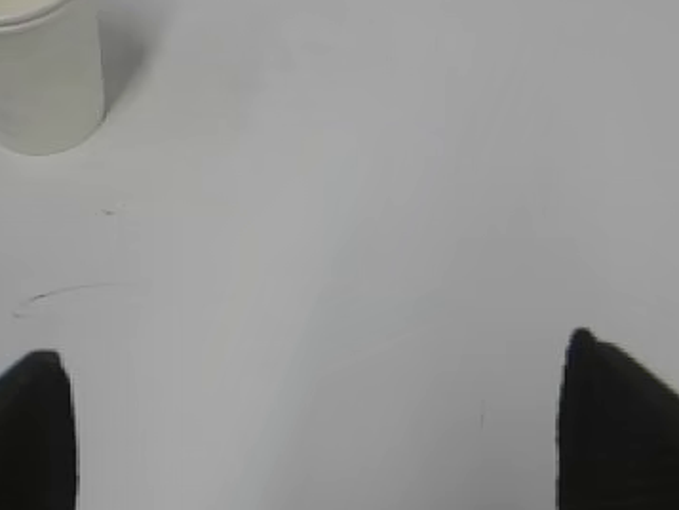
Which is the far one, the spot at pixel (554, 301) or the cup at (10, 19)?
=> Farther: the spot at pixel (554, 301)
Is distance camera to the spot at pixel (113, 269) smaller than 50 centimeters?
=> yes
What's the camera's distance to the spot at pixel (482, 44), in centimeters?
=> 46.3 centimeters.
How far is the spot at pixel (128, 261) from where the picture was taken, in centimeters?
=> Maybe 38.2 centimeters.
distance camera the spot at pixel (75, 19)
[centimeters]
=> About 35.1 centimeters from the camera.
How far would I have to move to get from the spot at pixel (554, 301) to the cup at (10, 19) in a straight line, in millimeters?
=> About 235 millimeters.
